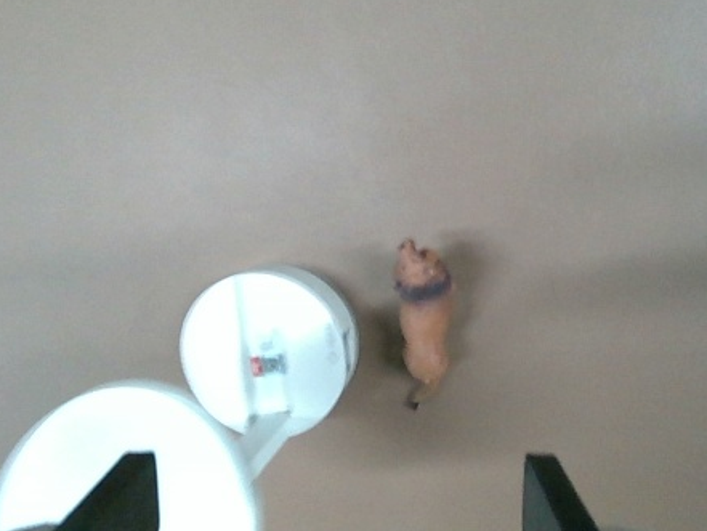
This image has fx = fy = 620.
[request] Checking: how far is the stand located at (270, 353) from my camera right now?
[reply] About 42.9 cm
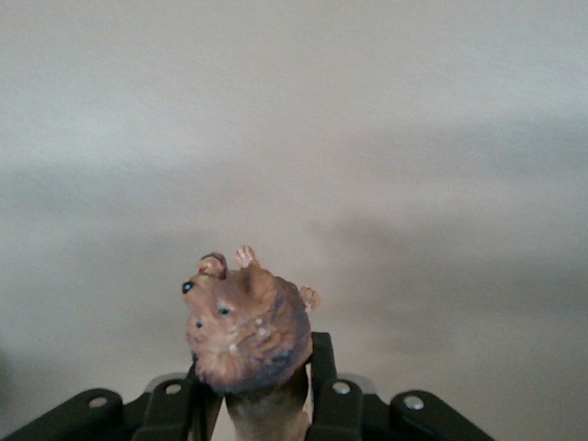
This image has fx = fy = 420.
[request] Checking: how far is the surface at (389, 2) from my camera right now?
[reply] About 22.4 cm
